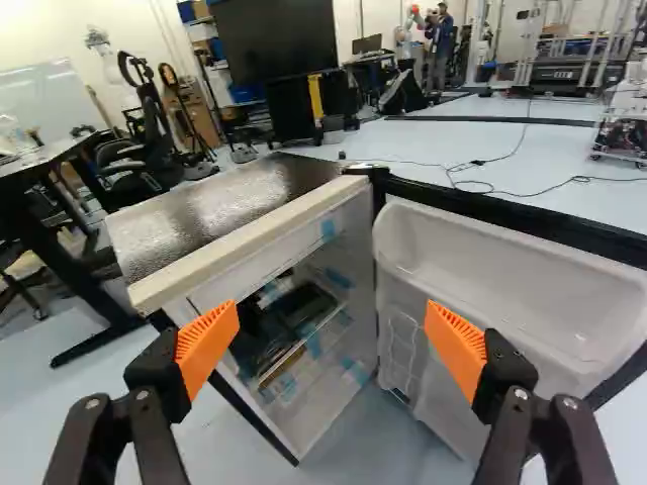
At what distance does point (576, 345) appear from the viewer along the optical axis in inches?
13.12

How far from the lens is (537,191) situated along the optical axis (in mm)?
1925

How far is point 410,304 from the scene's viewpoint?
0.515 m

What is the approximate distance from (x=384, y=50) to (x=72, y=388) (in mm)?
7458

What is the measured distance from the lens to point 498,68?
17.089ft

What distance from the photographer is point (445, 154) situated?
2834 millimetres

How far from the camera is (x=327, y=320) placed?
73.1 centimetres

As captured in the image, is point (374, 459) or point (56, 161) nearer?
point (374, 459)

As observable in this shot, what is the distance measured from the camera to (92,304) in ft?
3.543

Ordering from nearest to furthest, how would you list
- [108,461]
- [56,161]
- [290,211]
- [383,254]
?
[108,461], [290,211], [383,254], [56,161]

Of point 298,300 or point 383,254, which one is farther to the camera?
point 298,300

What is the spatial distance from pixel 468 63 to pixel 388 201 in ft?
25.516

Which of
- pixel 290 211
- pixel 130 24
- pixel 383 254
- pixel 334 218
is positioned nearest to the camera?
pixel 290 211

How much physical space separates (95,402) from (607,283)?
47.8 cm

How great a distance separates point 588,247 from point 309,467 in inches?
33.96

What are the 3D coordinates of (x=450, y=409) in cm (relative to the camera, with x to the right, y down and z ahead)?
(30.2, 40.5, 61.3)

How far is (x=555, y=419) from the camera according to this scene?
0.315 feet

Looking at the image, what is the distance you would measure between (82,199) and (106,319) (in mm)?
2387

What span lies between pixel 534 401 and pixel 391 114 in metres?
5.686

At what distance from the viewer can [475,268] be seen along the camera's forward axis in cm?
41.8

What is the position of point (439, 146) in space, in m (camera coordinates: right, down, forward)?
(1.364, -1.353, 3.079)

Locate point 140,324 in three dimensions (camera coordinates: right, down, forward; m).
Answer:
(-1.018, 0.387, 1.268)

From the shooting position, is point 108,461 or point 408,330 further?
point 408,330
